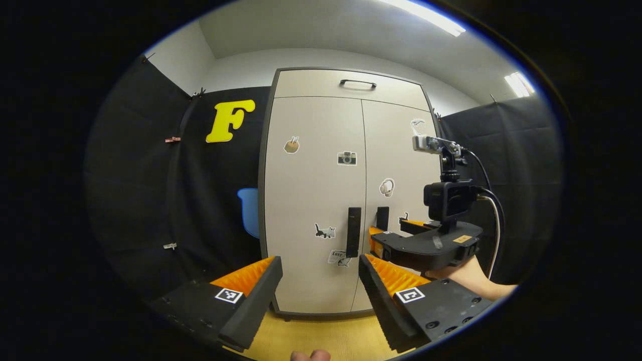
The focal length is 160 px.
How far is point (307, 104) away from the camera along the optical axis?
1.305 ft

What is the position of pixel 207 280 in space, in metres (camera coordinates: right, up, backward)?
(-0.783, -0.734, -0.664)

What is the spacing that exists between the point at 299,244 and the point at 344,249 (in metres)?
0.116

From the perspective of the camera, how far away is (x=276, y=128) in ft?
1.269

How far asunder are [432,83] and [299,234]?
7.891 ft

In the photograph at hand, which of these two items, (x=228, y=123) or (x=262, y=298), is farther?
(x=228, y=123)

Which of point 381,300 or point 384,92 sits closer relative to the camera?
point 381,300

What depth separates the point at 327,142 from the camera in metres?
0.396

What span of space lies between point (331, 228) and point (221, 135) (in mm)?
820

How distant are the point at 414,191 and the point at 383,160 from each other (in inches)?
5.22

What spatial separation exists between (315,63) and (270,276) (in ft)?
5.495

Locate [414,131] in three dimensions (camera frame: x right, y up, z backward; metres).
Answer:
(0.270, 0.181, -0.413)

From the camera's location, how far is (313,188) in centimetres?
39.0

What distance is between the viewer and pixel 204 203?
709 mm

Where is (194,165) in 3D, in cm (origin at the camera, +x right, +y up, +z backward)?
(-72.1, 11.4, -67.9)

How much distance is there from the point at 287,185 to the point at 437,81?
255.7 cm

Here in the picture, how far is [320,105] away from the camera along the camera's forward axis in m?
0.400

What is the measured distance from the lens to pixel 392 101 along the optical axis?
0.416m

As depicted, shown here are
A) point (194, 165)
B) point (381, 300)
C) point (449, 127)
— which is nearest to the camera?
point (381, 300)

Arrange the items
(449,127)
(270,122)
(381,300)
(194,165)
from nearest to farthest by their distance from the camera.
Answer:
(381,300) → (270,122) → (194,165) → (449,127)

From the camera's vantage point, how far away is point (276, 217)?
1.250ft

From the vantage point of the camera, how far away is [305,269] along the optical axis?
0.385 metres

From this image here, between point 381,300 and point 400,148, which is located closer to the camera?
point 381,300
